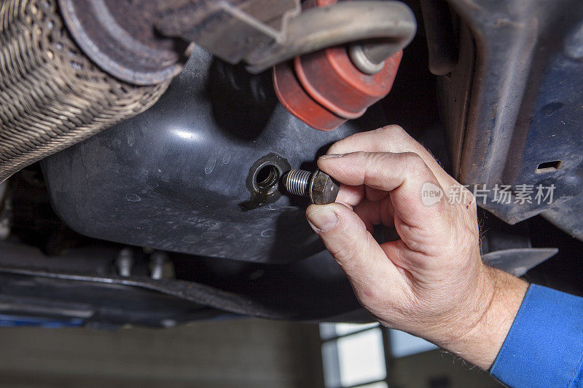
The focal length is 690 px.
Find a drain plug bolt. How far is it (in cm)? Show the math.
Position in the image: (312, 185)
Opposite edges: (283, 177), (337, 192)
Size in pixels = √((337 − 283)² + (192 − 177)²) = 56 px
Actual size ≈ 2.7 cm
Distance from the camera = focal length × actual size / size in pixels = 690 × 2.7 / 56 = 33.3 cm
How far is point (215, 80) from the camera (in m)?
0.327
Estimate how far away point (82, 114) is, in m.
0.258
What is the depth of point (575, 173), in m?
0.341
